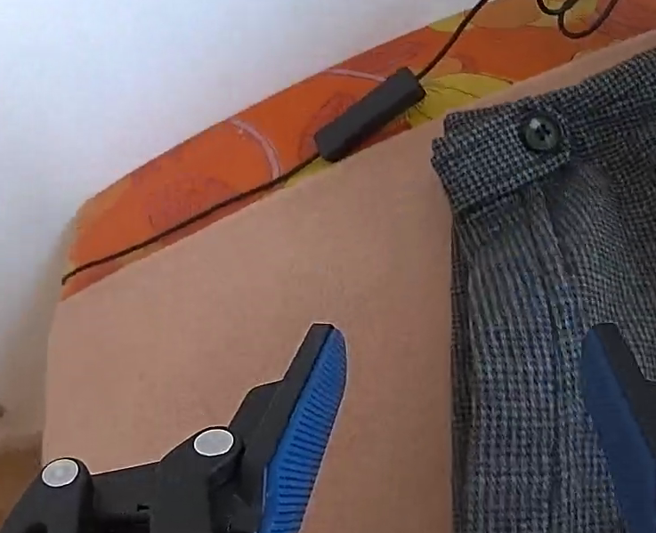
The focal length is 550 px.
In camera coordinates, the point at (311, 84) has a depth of 36.2 centimeters.
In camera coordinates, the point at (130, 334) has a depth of 31.5 centimeters.
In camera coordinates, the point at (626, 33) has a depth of 26.3 centimeters.
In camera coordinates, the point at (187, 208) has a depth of 35.2 centimeters.
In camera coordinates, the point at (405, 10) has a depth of 33.3 centimeters.
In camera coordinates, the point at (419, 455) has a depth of 20.3 centimeters.
